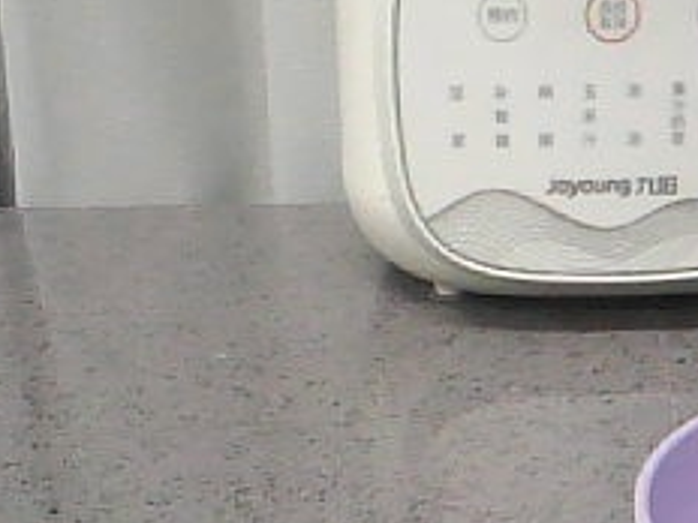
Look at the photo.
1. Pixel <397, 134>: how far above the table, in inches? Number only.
3
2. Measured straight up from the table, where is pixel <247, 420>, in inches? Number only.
0
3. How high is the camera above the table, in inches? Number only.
8
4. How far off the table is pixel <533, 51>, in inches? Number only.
4
